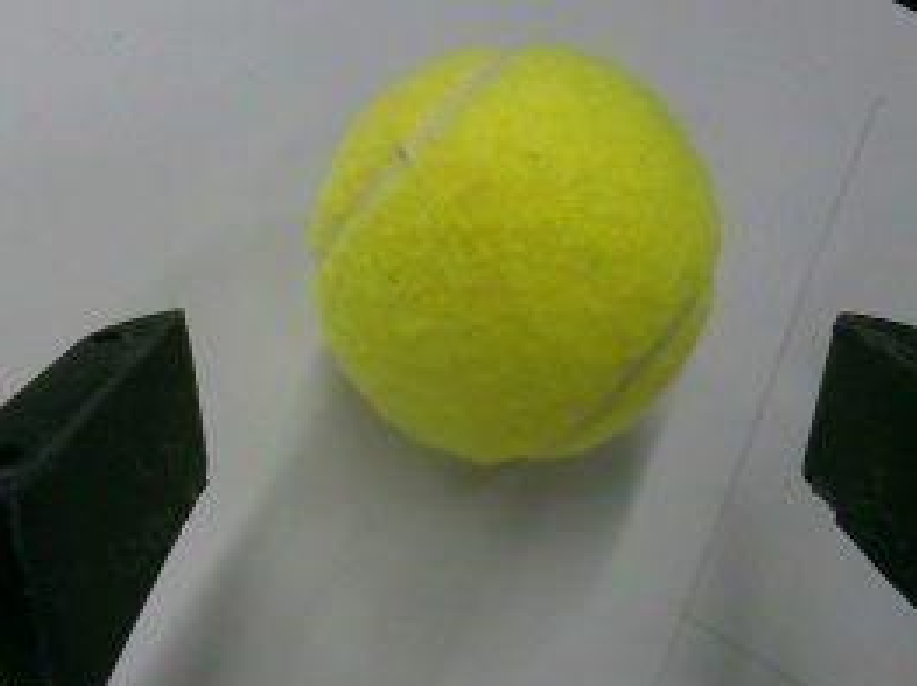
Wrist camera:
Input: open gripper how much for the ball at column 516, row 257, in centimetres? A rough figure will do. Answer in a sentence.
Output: For the ball at column 516, row 257, the width is 6cm.
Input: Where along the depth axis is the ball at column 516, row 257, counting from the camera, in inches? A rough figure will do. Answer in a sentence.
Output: The range from the camera to the ball at column 516, row 257 is 4in.
